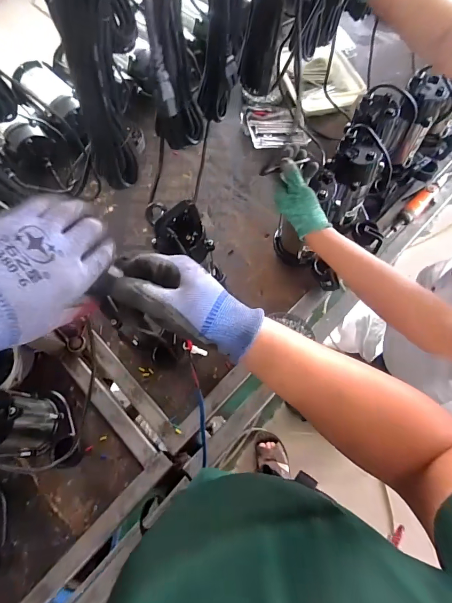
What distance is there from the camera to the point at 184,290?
0.34 m

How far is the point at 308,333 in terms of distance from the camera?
2.584 ft

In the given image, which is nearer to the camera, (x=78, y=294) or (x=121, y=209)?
(x=78, y=294)

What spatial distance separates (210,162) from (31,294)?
0.86 meters

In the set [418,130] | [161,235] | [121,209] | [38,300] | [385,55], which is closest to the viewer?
[38,300]

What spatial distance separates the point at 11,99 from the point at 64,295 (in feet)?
1.82

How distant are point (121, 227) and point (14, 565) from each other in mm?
710

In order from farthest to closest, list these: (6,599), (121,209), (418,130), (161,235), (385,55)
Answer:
(385,55) → (121,209) → (418,130) → (6,599) → (161,235)

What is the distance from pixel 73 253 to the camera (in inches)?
11.56

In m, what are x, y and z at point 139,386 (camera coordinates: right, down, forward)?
(-0.185, 0.178, 0.782)

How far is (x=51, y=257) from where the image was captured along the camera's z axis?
27.8 centimetres

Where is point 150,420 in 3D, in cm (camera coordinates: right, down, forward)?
(-15.4, 23.9, 76.2)

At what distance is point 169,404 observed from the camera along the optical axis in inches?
30.30

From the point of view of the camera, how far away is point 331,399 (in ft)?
1.27

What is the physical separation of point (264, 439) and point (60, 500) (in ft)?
2.89

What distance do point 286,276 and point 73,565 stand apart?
69.4 cm

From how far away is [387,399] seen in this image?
38.2 cm

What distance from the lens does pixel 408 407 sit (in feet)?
1.24

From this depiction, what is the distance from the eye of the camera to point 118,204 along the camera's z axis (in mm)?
932

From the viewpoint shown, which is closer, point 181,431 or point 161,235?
point 161,235

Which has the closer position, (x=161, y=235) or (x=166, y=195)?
(x=161, y=235)

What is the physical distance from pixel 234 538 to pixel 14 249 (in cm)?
32.1

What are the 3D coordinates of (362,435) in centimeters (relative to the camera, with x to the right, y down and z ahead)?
(14.2, 13.7, 39.0)
